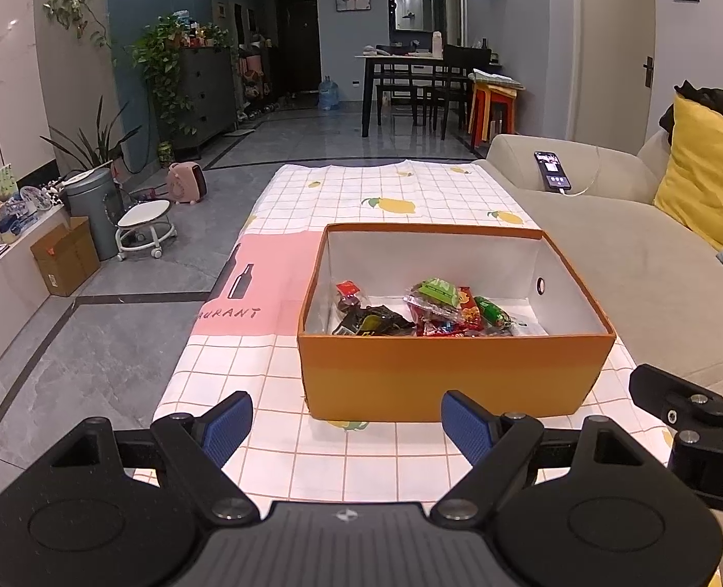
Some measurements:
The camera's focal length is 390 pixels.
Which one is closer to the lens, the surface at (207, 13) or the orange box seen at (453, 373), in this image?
the orange box seen at (453, 373)
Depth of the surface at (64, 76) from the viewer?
around 142.2 centimetres
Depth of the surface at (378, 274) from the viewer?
around 52.8 centimetres
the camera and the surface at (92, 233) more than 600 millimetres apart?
yep
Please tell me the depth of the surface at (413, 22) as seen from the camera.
around 426.9 centimetres
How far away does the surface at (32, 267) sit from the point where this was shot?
around 119.0 centimetres
